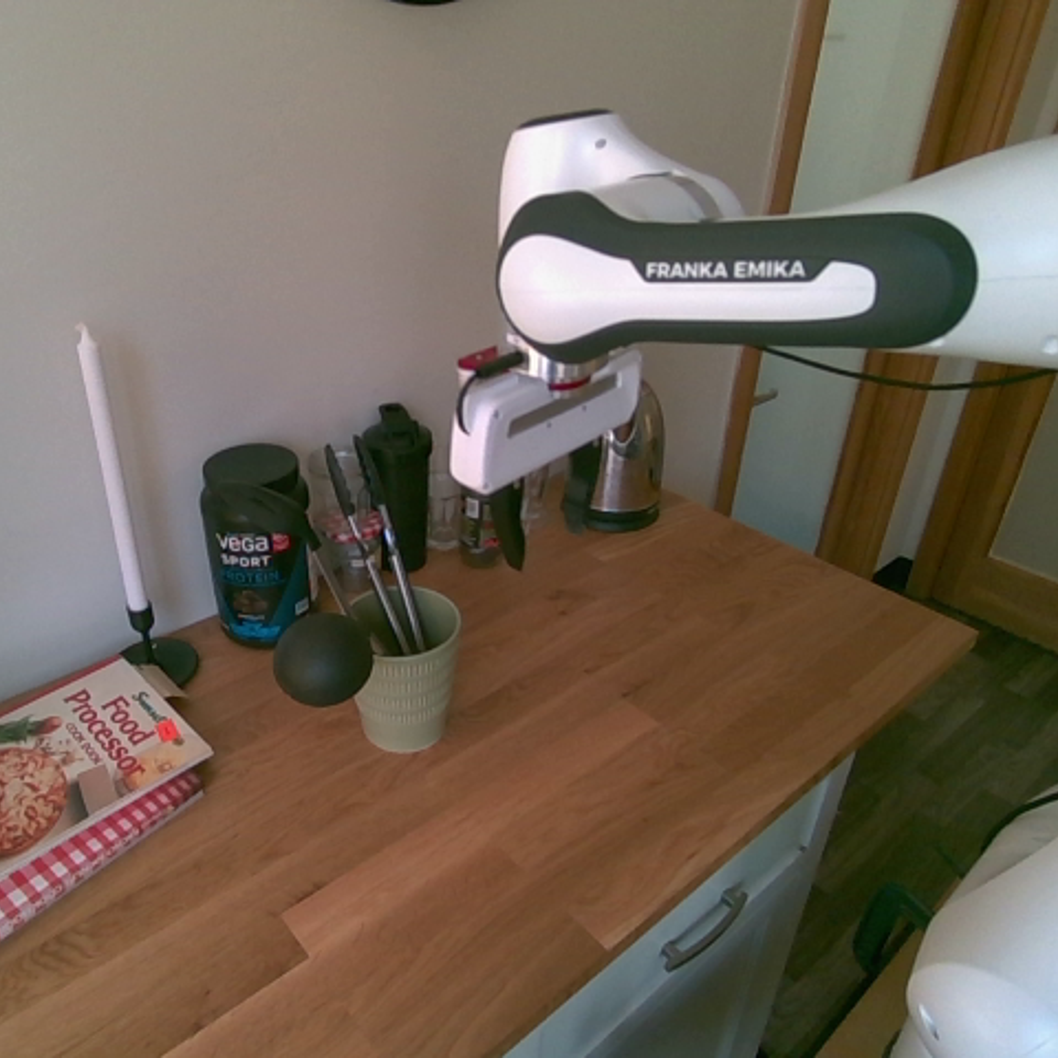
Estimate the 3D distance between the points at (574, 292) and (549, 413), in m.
0.200
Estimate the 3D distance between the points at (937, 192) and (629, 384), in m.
0.352
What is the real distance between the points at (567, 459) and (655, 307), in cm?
30.4
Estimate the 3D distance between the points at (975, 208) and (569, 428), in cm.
35.2
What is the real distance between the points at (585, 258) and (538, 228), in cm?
3.6
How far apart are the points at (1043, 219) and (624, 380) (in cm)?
37.3
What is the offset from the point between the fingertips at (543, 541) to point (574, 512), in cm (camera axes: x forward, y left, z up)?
0.6, -2.9, 2.6
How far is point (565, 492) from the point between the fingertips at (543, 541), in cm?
4.9
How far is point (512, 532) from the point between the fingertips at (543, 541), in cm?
5.9
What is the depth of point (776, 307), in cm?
43.1
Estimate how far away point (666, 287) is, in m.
0.462
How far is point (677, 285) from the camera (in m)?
0.457
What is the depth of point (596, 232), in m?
0.480
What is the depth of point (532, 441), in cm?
68.5
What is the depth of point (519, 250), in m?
0.510
